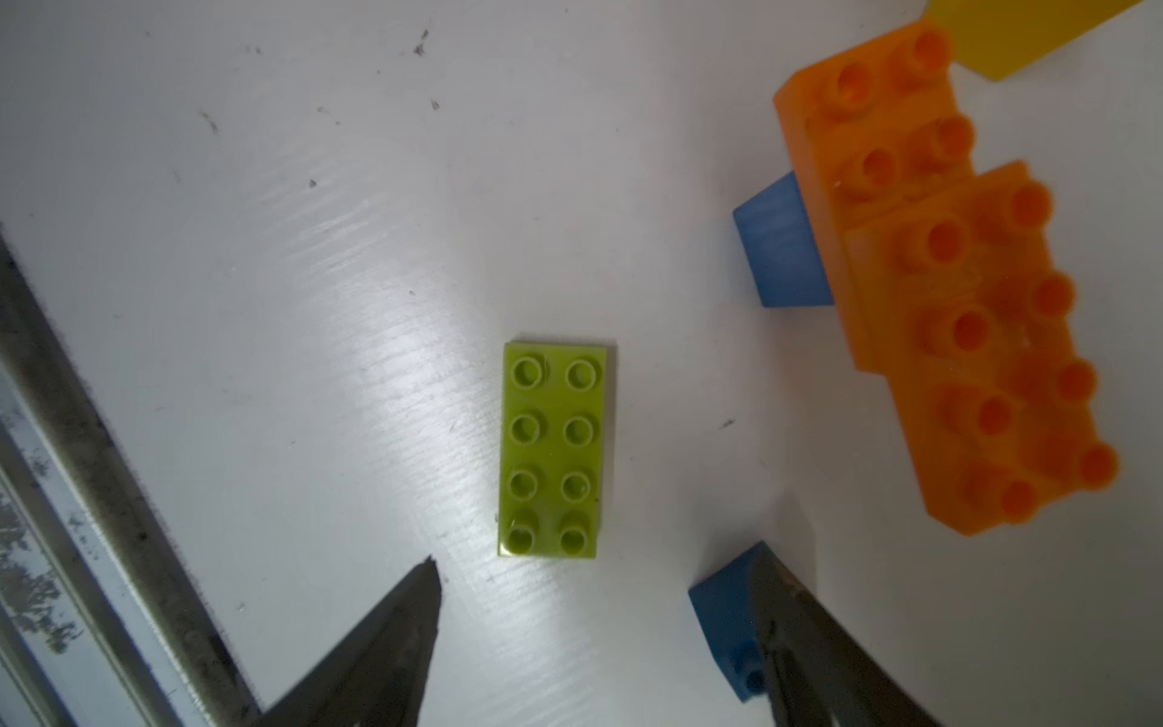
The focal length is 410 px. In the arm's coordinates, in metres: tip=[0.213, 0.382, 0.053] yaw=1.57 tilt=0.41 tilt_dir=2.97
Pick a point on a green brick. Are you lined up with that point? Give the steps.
Green brick: pixel (554, 451)
Spot straight below the gripper: (582, 530)
Gap right in the image ≈ -0.008 m
Gap up in the image ≈ 0.023 m
Image right, in the arm's axes = (cos(yaw), sin(yaw)) = (cos(1.57), sin(1.57)) = (0.001, 1.000)
Image up, in the arm's axes = (-sin(yaw), cos(yaw)) = (-1.000, 0.001)
Move = gap right · image right + gap up · image up = -0.008 · (0.001, 1.000) + 0.023 · (-1.000, 0.001) = (-0.023, -0.008) m
Goal = tip + move = (0.213, 0.382) + (-0.023, -0.008) = (0.190, 0.374) m
Length of the move = √((-0.023)² + (-0.008)²) = 0.024 m
Lined up (within 0.02 m)? 0.024 ≥ 0.02, so no
